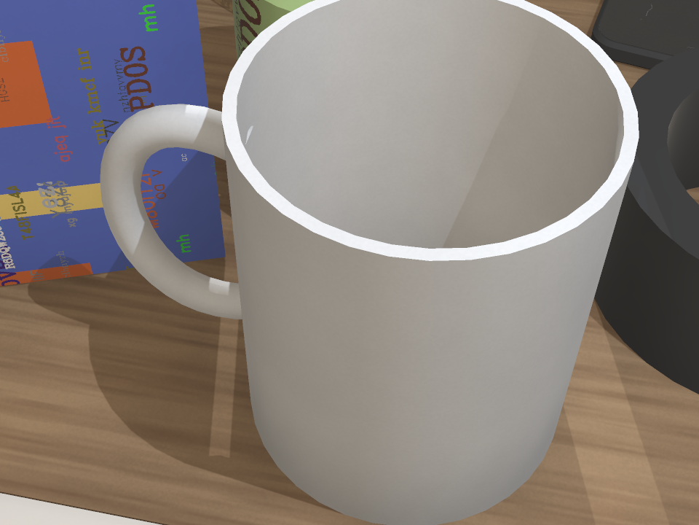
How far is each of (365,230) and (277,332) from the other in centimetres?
8.2

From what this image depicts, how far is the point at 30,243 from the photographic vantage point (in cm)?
31.5

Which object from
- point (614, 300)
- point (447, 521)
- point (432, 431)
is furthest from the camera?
point (614, 300)

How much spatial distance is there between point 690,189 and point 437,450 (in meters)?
0.157

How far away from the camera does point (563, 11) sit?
0.419 m

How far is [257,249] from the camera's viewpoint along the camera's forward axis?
22.4cm

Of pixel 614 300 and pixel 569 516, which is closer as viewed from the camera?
pixel 569 516

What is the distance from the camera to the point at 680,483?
286mm

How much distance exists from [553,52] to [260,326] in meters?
0.092

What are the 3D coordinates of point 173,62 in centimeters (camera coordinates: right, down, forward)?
(-4.5, -5.1, 27.5)

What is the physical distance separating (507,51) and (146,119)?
0.087 meters

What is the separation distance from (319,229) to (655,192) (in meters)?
0.123

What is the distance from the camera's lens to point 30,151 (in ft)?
0.947

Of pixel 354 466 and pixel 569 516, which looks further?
pixel 569 516

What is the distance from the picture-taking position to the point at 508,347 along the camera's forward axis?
8.83 inches

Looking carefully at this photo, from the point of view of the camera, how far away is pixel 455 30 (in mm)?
260

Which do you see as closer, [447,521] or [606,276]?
[447,521]

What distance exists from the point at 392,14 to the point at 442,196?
63 mm

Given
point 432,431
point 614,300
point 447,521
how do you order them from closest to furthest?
point 432,431 → point 447,521 → point 614,300

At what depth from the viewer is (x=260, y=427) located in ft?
0.947

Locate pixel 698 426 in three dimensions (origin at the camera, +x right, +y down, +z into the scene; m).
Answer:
(0.096, 0.045, 0.298)

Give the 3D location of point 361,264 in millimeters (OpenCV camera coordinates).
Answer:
(2, 0, 203)

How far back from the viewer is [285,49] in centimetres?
24.7
